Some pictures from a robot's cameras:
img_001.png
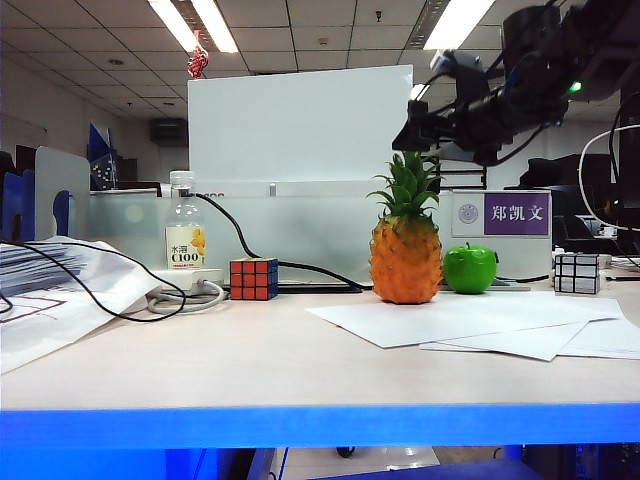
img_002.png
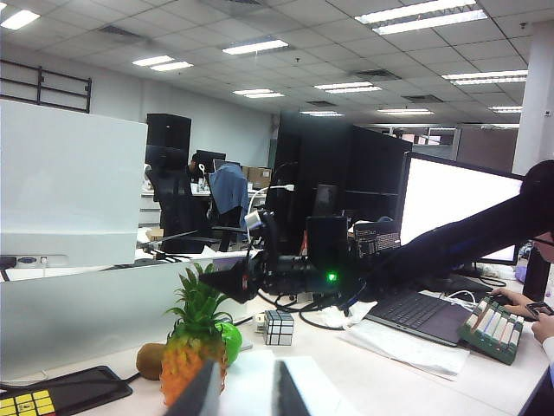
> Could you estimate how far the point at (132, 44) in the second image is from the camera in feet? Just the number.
16.9
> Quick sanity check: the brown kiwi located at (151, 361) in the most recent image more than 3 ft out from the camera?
no
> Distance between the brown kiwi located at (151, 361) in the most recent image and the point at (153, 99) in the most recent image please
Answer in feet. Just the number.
21.7
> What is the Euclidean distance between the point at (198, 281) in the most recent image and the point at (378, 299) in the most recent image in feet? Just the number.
0.9
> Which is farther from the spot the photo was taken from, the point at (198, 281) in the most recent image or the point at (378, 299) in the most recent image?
point at (198, 281) in the most recent image
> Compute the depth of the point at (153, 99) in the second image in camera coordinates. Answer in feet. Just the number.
21.7
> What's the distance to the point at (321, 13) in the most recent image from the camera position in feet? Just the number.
12.2
